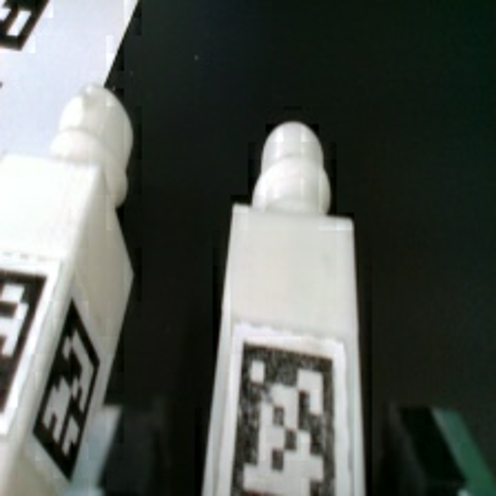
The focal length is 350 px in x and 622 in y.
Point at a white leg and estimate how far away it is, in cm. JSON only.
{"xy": [288, 311], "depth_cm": 7.9}
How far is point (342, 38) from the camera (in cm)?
16.5
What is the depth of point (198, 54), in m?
0.162
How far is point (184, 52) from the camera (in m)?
0.163
